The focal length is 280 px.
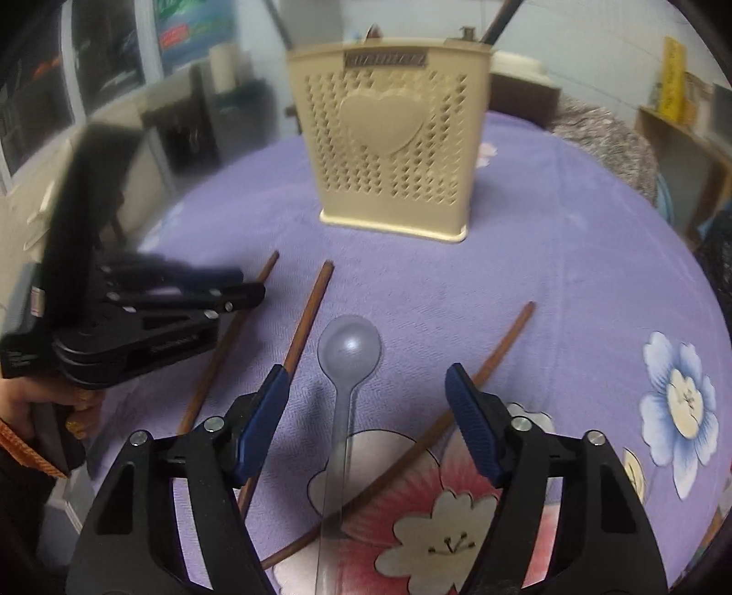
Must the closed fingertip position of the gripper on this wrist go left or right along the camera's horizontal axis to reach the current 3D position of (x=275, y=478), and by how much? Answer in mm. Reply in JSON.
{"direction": "left", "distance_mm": 48}

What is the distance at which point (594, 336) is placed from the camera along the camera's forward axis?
0.503ft

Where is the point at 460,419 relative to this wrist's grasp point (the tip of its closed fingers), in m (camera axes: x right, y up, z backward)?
(0.034, -0.010, 0.035)

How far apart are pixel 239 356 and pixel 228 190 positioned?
26.3 cm

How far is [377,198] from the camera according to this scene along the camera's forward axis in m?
0.218

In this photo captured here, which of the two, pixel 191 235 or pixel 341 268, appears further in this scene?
pixel 191 235

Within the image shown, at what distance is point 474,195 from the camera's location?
0.893 feet

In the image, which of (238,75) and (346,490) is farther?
(238,75)

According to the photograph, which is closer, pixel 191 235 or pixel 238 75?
pixel 191 235

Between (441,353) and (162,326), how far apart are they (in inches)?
6.00

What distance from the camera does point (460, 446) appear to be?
0.406 ft

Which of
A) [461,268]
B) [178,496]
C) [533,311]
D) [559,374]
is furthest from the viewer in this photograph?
[461,268]

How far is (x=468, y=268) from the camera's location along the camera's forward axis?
204mm

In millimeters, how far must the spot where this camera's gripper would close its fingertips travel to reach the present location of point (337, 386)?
32

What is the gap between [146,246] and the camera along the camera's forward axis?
26.5cm

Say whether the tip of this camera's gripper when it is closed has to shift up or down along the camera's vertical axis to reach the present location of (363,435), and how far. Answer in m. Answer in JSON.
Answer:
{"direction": "down", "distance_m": 0.036}

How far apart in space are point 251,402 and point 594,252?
0.299m

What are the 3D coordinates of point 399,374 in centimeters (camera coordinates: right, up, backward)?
(1.8, -4.5, -15.4)

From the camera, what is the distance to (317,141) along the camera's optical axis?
0.626ft

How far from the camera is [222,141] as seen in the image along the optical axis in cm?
75.3

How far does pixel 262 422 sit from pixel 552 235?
27.7cm

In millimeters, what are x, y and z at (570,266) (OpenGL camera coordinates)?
(178, 26, -199)

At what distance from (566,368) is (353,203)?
206 mm

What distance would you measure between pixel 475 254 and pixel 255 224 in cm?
20.9

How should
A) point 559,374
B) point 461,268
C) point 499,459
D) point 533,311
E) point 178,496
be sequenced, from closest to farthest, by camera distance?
point 499,459 < point 178,496 < point 559,374 < point 533,311 < point 461,268

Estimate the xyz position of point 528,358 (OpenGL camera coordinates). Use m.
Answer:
(0.100, -0.039, -0.152)

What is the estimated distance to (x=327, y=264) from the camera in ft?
0.685
